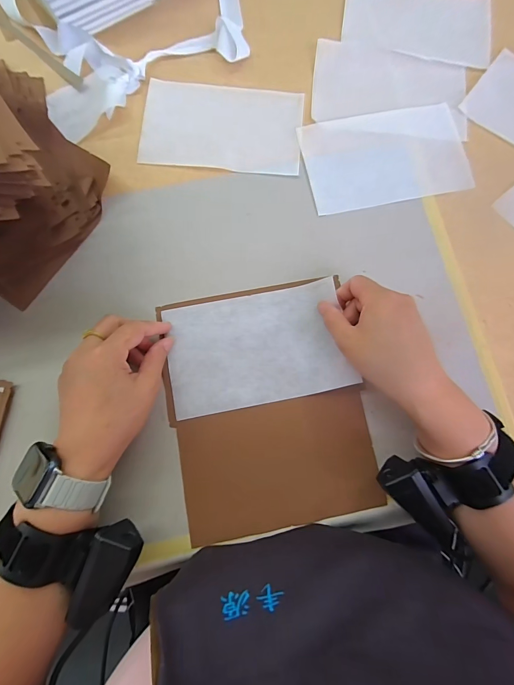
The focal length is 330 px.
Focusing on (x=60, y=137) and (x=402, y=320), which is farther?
(x=60, y=137)

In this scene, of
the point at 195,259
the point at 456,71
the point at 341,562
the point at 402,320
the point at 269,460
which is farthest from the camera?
the point at 456,71

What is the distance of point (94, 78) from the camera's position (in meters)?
0.389

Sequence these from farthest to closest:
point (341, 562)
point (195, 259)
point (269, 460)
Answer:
point (195, 259), point (269, 460), point (341, 562)

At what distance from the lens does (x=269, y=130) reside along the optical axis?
15.09 inches

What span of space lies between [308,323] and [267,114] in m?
0.252

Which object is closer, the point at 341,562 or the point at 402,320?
the point at 341,562

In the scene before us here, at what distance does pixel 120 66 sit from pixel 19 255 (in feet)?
0.821

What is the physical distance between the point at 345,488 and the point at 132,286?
291mm

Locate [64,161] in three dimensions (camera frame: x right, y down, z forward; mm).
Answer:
(-206, -193, 359)

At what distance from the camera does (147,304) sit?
1.132 feet

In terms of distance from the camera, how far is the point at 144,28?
16.03 inches

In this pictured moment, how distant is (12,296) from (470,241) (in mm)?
474

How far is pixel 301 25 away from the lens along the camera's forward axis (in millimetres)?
404

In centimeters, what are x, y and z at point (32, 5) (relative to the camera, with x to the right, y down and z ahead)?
(-27.4, -41.1, 40.9)

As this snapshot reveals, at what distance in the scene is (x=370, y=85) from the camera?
1.294 feet

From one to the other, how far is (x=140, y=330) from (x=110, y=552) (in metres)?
0.172

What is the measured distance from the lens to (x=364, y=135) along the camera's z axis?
1.233 ft

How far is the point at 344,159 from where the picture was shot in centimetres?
37.4

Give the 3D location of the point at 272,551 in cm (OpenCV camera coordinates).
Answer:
(1.1, 15.6, 25.1)

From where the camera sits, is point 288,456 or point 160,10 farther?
point 160,10

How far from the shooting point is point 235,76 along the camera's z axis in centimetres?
39.7

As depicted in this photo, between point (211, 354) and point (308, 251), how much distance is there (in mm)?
152
